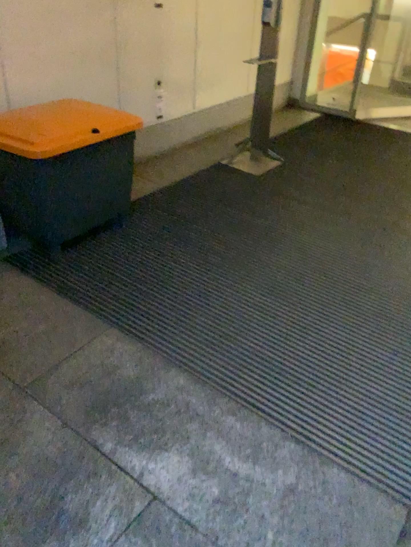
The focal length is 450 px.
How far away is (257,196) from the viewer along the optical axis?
11.4ft

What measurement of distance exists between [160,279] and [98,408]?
0.90 m

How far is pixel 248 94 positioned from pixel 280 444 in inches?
162

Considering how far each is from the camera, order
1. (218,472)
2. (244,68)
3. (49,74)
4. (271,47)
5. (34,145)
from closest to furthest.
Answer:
(218,472) < (34,145) < (49,74) < (271,47) < (244,68)

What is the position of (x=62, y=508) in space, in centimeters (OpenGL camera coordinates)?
(-45, -76, -142)

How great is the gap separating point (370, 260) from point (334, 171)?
1470mm

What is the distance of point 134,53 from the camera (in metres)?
3.37

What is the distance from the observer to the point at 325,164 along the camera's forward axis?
4121 mm

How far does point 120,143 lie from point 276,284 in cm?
119

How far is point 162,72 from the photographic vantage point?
12.1 feet

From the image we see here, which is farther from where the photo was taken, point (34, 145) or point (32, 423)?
point (34, 145)

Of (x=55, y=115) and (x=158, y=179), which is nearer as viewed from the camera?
(x=55, y=115)

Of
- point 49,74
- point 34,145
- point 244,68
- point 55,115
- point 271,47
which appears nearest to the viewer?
point 34,145

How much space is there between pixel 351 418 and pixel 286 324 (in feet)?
1.91

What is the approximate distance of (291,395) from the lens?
1.86m

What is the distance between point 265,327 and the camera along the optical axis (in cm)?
221

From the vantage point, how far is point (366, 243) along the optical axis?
294 centimetres

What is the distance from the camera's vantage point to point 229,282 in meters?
2.51

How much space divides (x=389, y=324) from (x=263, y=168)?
204 centimetres

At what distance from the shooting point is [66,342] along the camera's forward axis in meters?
2.05

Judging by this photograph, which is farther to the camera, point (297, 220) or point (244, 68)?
point (244, 68)

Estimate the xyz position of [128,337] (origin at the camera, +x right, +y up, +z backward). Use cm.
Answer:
(-35, -32, -209)

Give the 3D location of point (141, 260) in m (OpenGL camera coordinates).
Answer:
(-0.37, 0.04, -2.65)
